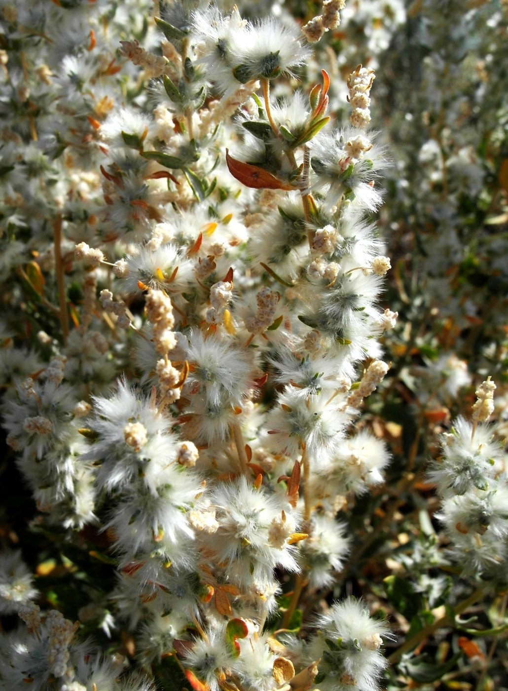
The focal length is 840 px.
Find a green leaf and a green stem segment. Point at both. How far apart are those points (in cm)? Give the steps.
Green leaf: at (430, 669), depth ~ 28.5 cm
Green stem segment: at (436, 625), depth ~ 26.6 cm
Offset across the image ~ 2.2 cm
Depth offset = 28.5 - 26.6 = 1.9 cm
Straight-line distance = sqrt(offset across the image**2 + depth offset**2) = sqrt(2.2**2 + 1.9**2) = 2.9 cm
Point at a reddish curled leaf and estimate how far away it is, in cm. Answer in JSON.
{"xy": [254, 175], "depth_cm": 21.8}
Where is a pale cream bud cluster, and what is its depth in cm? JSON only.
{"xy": [59, 641], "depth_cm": 21.7}
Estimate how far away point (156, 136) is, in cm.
25.3
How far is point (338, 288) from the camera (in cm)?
22.3
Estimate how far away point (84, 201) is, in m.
0.299
